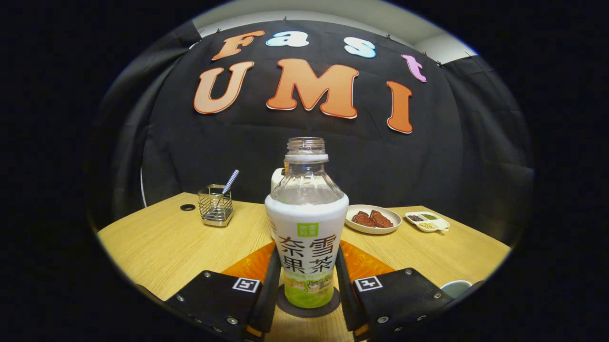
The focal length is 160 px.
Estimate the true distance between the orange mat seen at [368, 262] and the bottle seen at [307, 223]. 6.3 cm or so.
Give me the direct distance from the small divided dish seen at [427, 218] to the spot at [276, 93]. I'd say 73.8 cm.
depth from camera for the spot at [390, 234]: Around 32.4 cm.
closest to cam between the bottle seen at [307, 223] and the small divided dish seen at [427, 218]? It looks like the bottle is nearer.
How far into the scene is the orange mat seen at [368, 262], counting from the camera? Maybe 9.3 cm.
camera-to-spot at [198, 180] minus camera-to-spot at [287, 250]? It's 44.5 cm farther away.
